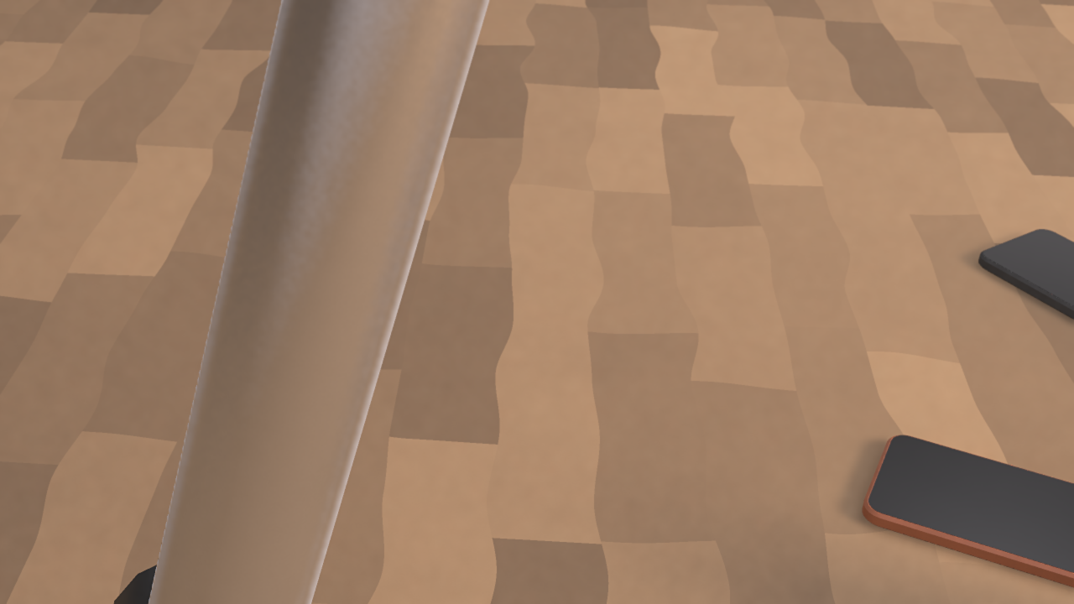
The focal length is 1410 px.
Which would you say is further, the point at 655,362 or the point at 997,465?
the point at 655,362

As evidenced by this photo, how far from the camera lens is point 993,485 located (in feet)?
2.333

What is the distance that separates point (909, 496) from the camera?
701mm

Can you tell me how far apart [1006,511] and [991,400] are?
0.107m

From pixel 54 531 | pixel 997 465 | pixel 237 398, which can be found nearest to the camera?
pixel 237 398

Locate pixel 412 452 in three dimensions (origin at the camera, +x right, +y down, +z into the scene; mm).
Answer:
(-64, 77, 723)

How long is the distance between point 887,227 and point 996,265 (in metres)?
0.081

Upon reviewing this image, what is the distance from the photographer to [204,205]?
93.0cm

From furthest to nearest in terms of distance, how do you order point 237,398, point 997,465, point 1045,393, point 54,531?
point 1045,393, point 997,465, point 54,531, point 237,398

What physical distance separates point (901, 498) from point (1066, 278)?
0.269 metres

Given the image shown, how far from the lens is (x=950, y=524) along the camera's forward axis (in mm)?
684

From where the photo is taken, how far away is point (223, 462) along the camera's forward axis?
14.27 inches

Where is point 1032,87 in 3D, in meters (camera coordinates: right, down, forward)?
(0.409, -0.177, 1.167)

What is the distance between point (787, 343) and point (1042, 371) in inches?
5.76

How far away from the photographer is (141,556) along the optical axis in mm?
649

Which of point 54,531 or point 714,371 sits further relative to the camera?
point 714,371

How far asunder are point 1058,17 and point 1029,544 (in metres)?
0.781

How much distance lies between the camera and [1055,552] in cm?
67.1

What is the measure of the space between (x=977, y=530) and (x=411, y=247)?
43.2cm

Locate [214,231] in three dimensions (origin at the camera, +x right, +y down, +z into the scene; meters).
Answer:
(-0.206, -0.045, 0.902)

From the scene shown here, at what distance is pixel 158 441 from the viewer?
72.0cm

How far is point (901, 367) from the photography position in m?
0.810
